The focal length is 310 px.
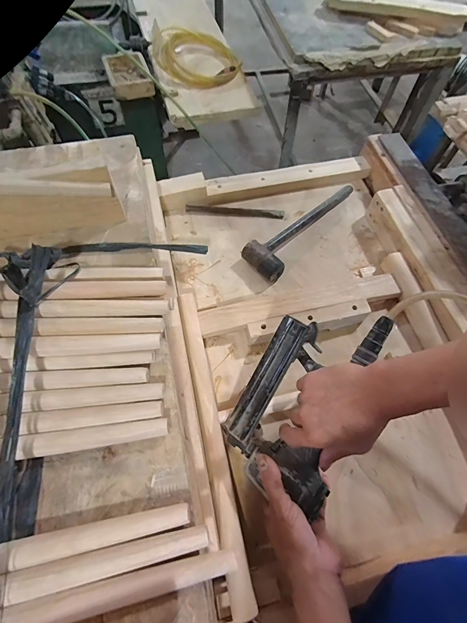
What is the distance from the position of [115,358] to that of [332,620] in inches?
14.14

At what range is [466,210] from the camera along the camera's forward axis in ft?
2.593

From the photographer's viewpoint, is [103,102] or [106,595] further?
[103,102]

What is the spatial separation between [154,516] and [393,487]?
1.220 feet

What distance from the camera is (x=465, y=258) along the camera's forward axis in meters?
0.584

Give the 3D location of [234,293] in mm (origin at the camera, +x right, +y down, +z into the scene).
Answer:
(2, -36, 634)

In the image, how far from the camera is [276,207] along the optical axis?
2.402 ft

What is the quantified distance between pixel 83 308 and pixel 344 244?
1.777 ft

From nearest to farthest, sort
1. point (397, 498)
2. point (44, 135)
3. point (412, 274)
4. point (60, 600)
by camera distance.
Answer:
point (60, 600) → point (397, 498) → point (412, 274) → point (44, 135)

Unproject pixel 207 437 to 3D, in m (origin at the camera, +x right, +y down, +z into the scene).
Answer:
(-0.039, 0.187, 0.468)

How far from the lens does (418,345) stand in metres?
0.584

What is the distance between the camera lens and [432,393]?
308 millimetres

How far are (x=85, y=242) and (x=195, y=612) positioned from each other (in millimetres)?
483

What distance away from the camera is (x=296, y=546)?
0.352 meters

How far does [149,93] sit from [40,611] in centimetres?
137.4

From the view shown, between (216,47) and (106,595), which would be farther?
(216,47)

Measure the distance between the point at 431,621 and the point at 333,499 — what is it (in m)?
0.196

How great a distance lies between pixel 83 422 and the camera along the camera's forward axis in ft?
1.160

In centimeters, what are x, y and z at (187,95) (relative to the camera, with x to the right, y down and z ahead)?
(-16.9, -78.7, 114.8)

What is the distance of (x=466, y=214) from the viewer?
799mm

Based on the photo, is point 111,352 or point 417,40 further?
point 417,40

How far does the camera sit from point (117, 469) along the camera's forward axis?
0.348m

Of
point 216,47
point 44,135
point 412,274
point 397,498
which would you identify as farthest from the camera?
point 216,47
